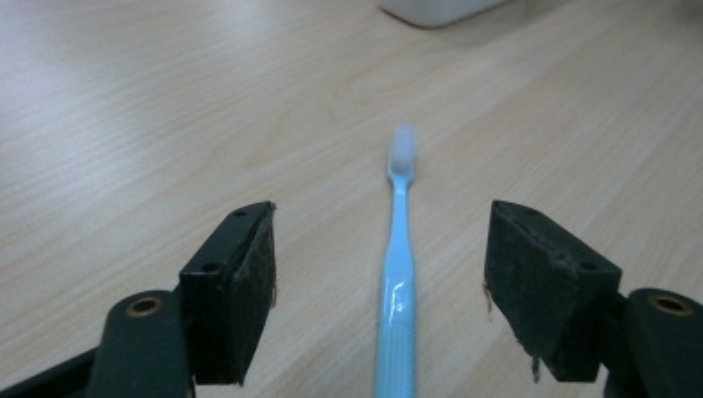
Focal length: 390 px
**Question:** The blue toothbrush seen at [397, 282]: more than 86 mm from the lens or not?
(A) No
(B) Yes
**Answer:** (B) Yes

**Question:** What distance is pixel [104, 230] from the camera at?
(A) 16 mm
(B) 165 mm
(C) 75 mm
(D) 34 mm
**Answer:** (B) 165 mm

**Question:** Does pixel [293, 337] lie farther from the camera than pixel [173, 158]?
(A) Yes
(B) No
**Answer:** (B) No

**Question:** Depth to pixel [363, 268], please.
(A) 678 mm
(B) 325 mm
(C) 156 mm
(D) 75 mm
**Answer:** (C) 156 mm

**Question:** Which one is closer to the lens, pixel [503, 294] or pixel [483, 183], in this image?
(A) pixel [503, 294]
(B) pixel [483, 183]
**Answer:** (A) pixel [503, 294]

**Question:** Estimate the camera's range to pixel [237, 17].
(A) 311 mm
(B) 627 mm
(C) 442 mm
**Answer:** (A) 311 mm

